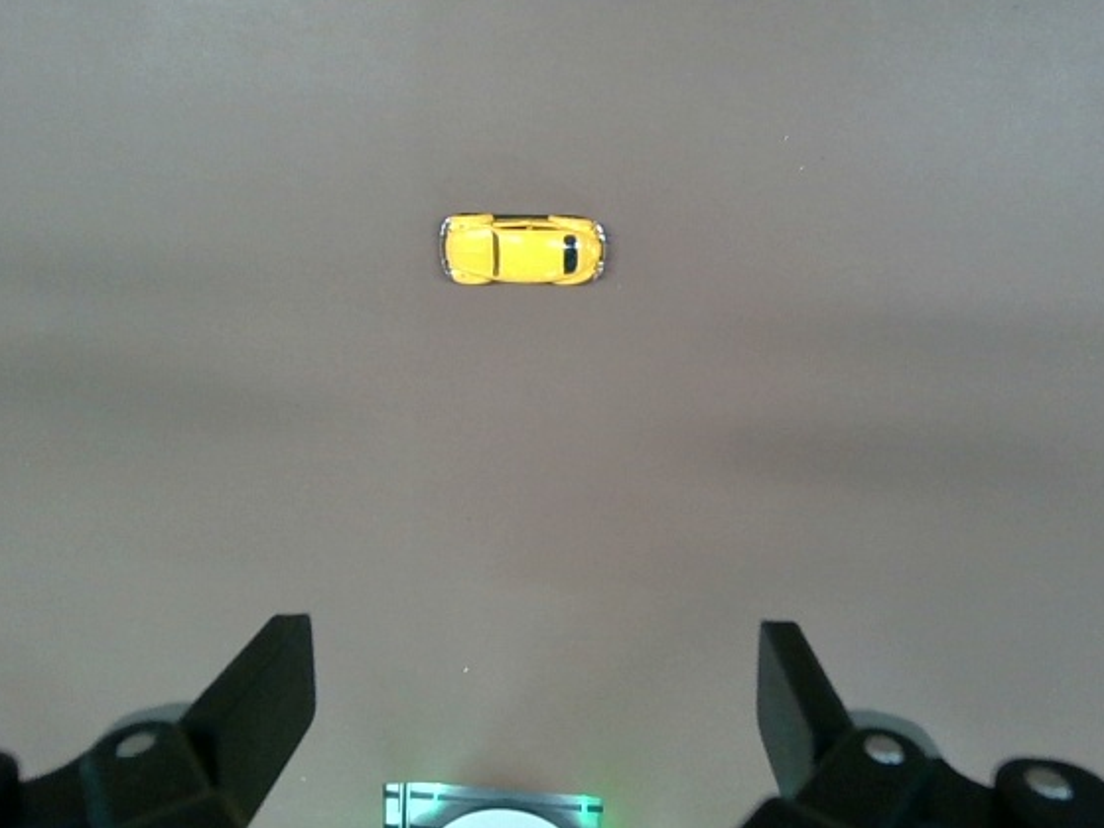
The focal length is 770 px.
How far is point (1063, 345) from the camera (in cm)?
55.0
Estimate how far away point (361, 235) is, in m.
0.534
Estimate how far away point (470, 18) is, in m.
0.492
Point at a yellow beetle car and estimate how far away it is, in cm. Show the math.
Position in the image: (519, 249)
Edges: (440, 247), (605, 251)
Size in pixels = sqrt((605 - 440)^2 + (251 - 247)^2) = 165 px
True size ≈ 11.2 cm
Distance from the camera = focal length * true size / size in pixels = 770 * 11.2 / 165 = 52.3 cm
